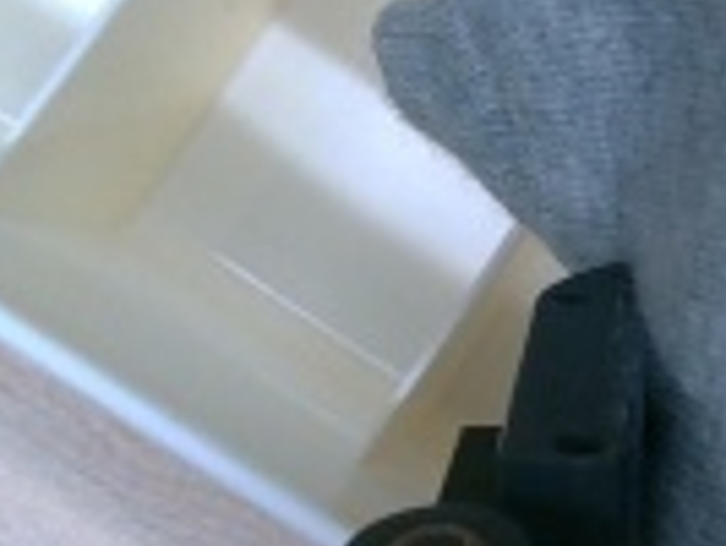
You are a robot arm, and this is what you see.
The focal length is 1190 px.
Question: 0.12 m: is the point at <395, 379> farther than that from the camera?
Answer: Yes

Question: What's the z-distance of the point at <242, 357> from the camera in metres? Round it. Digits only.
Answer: 0.18

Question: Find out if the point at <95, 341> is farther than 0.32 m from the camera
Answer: No

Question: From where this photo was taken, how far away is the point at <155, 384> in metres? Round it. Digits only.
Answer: 0.13

